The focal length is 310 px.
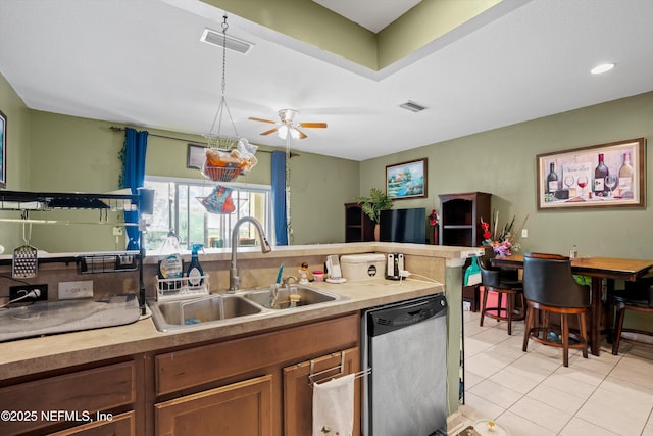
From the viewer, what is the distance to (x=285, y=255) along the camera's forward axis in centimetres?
191

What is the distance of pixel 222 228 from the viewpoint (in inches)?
207

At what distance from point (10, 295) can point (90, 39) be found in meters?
2.07

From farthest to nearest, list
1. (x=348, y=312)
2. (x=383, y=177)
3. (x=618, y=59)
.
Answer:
(x=383, y=177) > (x=618, y=59) > (x=348, y=312)

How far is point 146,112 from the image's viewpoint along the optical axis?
3.96 metres

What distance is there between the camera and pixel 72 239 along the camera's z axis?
412 centimetres

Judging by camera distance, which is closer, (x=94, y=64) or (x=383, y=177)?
(x=94, y=64)

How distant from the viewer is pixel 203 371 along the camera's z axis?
1095mm

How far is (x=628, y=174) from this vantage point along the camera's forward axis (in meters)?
3.38

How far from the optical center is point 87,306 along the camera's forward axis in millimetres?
1252

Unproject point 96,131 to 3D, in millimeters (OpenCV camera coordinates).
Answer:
(-3137, -1183, 4230)

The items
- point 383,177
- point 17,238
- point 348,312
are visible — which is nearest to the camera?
point 348,312

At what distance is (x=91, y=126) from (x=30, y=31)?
2196 millimetres

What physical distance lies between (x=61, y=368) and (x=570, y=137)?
496 cm

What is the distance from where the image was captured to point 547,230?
399 centimetres

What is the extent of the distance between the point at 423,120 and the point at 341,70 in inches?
72.3

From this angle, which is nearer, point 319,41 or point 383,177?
point 319,41

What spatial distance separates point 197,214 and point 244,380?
14.0ft

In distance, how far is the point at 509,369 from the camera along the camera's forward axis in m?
2.68

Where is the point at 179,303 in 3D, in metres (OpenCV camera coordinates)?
(-0.69, 0.40, 1.46)

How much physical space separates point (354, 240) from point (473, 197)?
2756mm

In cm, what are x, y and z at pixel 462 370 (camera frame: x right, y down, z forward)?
(89, 100, 204)

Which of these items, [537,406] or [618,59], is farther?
[618,59]
